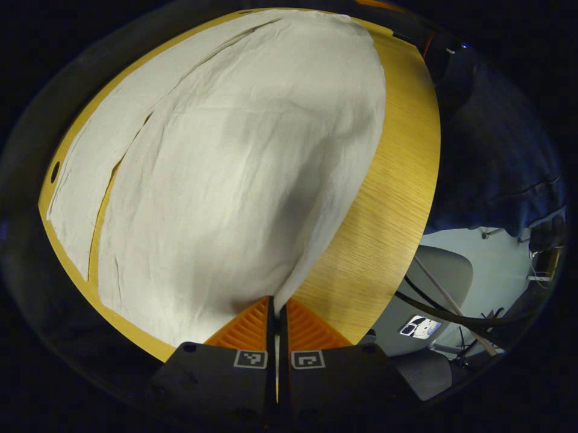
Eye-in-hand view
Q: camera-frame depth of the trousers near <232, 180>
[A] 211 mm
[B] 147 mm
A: [B] 147 mm
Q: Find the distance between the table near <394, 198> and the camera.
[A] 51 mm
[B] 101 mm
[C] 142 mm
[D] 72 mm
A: [C] 142 mm
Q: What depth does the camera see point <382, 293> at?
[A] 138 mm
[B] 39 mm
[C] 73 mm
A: [A] 138 mm
